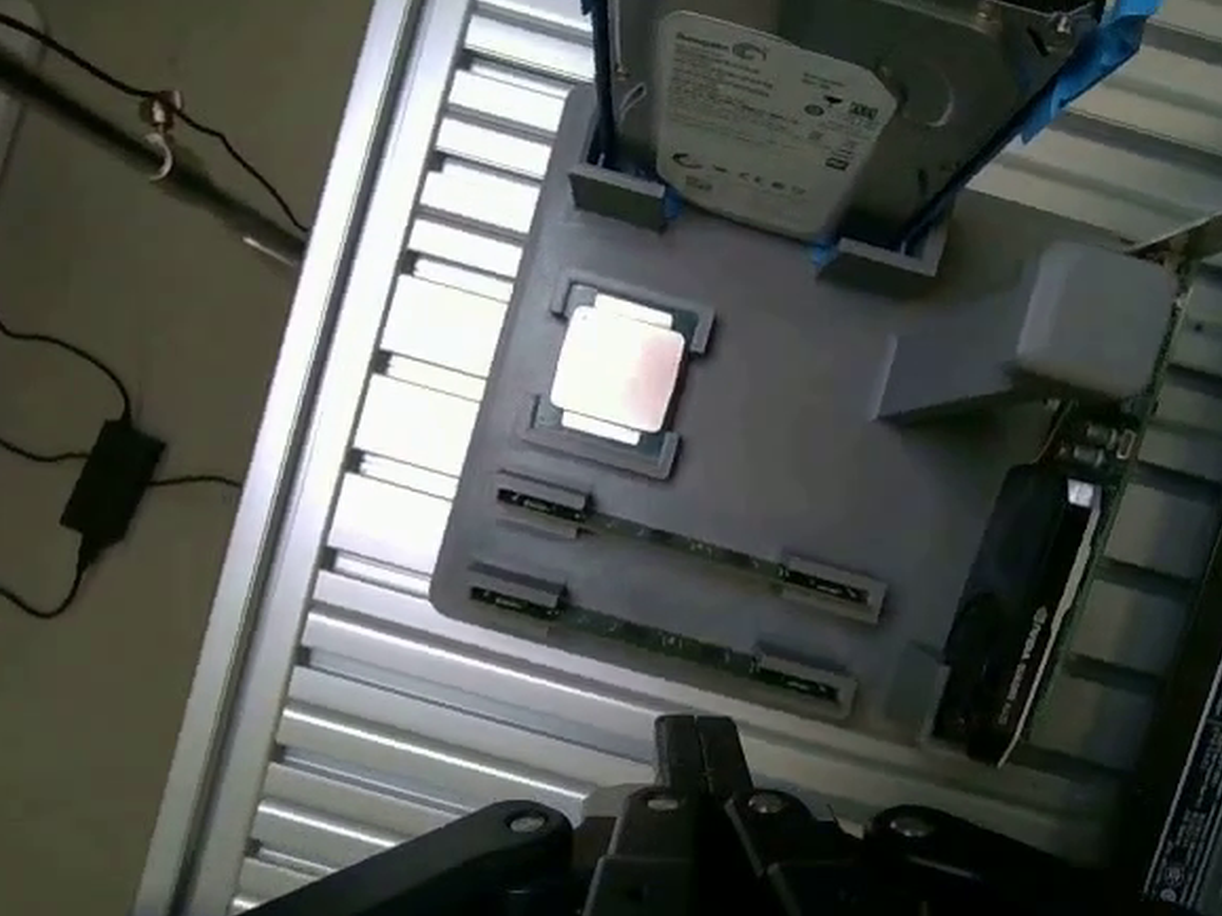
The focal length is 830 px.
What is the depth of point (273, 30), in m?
1.145
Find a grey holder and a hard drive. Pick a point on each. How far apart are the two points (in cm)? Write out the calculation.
Grey holder: at (800, 442), depth ≈ 31.1 cm
Hard drive: at (771, 98), depth ≈ 21.2 cm
Difference across the image ≈ 8.6 cm
Depth difference = 31.1 − 21.2 = 9.9 cm
Straight-line distance = √(difference across the image² + depth difference²) = √(8.6² + 9.9²) = 13.1 cm
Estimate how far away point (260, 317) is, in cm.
115.3
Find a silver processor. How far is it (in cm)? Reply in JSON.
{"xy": [619, 372], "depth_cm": 29.7}
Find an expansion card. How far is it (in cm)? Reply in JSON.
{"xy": [1030, 602], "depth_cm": 24.1}
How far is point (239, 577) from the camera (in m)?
0.322
